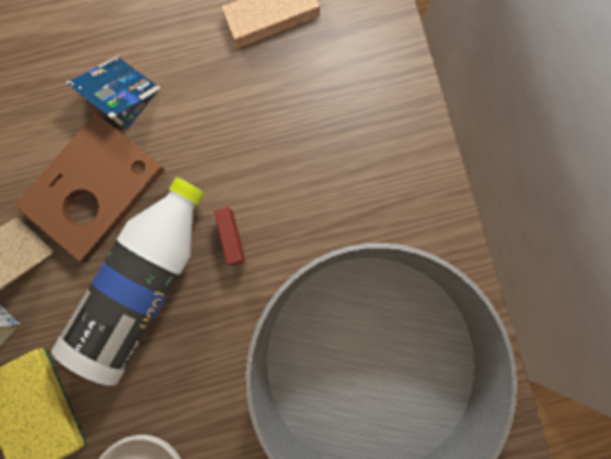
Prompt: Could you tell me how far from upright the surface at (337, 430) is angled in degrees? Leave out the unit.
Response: 90

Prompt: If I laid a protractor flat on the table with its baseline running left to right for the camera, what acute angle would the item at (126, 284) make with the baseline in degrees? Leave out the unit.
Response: 61

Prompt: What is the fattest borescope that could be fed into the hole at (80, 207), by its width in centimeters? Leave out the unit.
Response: 3.5

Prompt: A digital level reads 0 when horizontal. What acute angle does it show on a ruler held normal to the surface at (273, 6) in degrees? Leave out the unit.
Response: 90

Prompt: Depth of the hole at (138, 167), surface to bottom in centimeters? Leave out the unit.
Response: 0.7

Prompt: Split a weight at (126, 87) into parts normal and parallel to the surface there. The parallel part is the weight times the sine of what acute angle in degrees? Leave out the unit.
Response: 44

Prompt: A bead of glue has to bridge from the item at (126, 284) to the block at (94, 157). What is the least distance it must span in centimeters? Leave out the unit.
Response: 1.6

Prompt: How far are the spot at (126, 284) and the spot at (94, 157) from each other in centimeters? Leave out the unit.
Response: 13.3

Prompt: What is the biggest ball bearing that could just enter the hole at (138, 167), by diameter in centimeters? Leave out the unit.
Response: 1.4

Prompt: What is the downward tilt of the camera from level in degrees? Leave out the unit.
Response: 85

